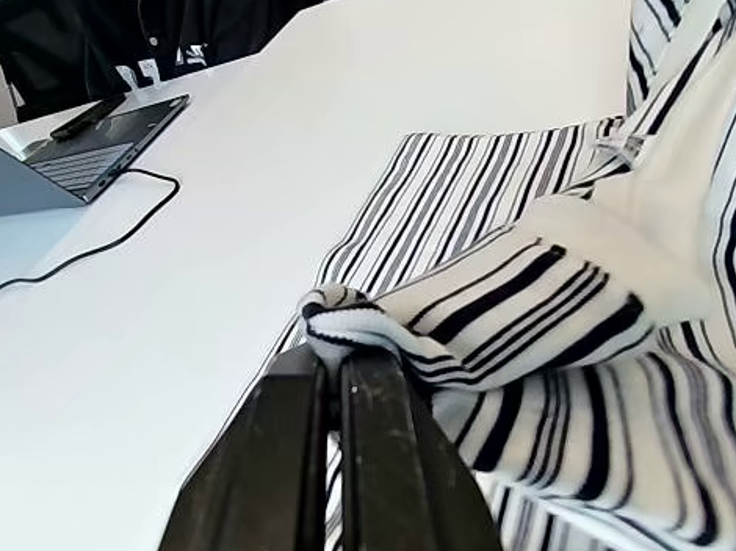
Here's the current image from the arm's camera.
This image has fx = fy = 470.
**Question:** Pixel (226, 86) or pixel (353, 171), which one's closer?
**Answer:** Pixel (353, 171).

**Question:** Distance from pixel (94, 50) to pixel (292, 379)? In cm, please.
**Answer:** 114.0 cm.

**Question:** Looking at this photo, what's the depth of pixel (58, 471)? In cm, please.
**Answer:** 28.8 cm.

